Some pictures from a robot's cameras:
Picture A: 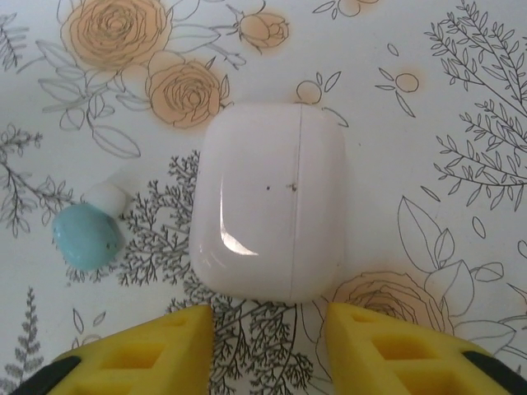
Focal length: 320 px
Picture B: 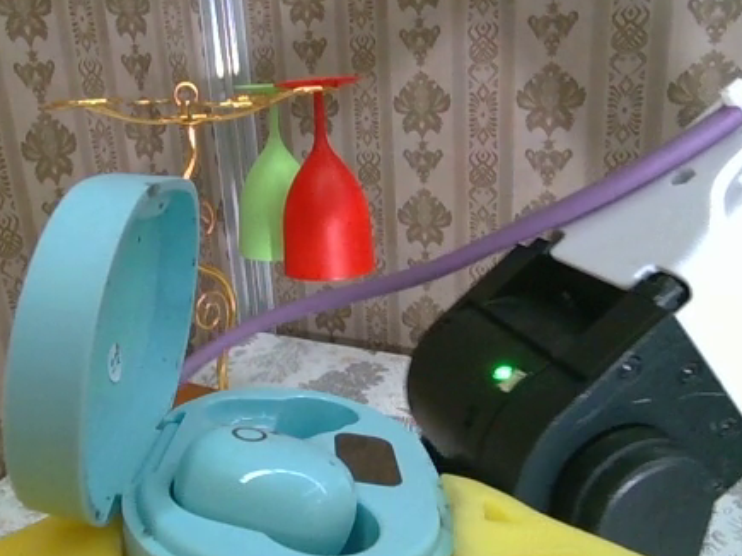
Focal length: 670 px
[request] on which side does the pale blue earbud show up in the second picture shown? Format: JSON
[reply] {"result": "left"}
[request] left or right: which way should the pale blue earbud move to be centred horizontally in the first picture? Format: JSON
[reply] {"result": "right"}
